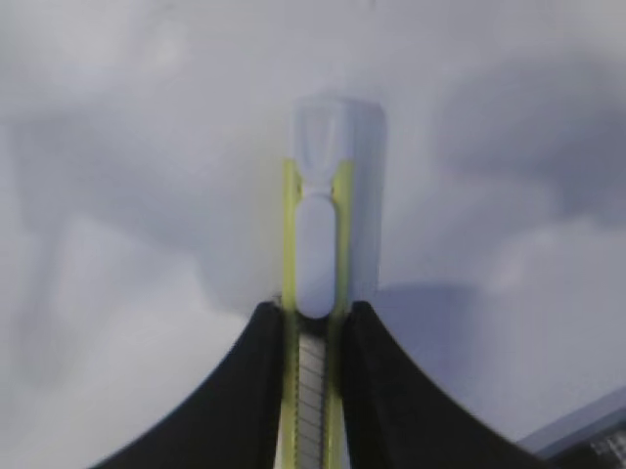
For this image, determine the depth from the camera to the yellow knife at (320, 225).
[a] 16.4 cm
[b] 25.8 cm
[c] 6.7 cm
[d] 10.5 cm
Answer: d
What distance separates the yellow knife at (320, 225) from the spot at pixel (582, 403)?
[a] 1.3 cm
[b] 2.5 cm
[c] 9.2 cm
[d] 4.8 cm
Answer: c
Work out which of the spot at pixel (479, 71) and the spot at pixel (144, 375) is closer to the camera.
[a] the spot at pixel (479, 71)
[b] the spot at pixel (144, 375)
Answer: a
